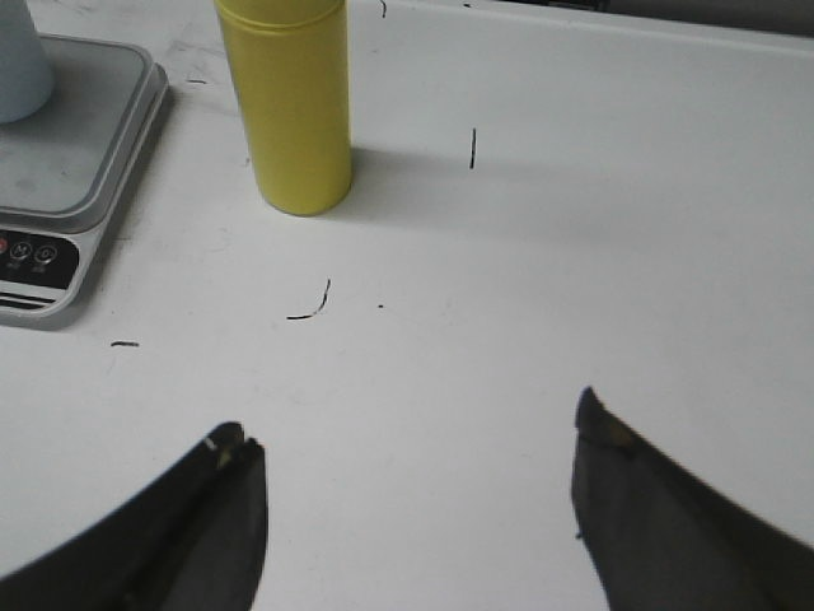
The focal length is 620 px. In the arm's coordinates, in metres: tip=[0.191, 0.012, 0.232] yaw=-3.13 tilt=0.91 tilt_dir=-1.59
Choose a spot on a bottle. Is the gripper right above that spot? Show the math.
Bottle: pixel (294, 107)
Going straight down, the gripper lands at: (402, 599)
Offset right in the picture ≈ -0.056 m
Offset up in the picture ≈ 0.224 m
Picture right, in the arm's axes = (cos(yaw), sin(yaw)) = (cos(-3.13), sin(-3.13)) = (-1.000, -0.012)
Picture up, in the arm's axes = (-sin(yaw), cos(yaw)) = (0.012, -1.000)
Move = offset right × picture right + offset up × picture up = -0.056 × (-1.000, -0.012) + 0.224 × (0.012, -1.000) = (0.059, -0.223) m
Target = tip + move = (0.191, 0.012) + (0.059, -0.223) = (0.250, -0.211) m
Length of the move = √(0.059² + (-0.223)²) = 0.231 m
Lined up (within 0.02 m)? 0.231 ≥ 0.02, so no
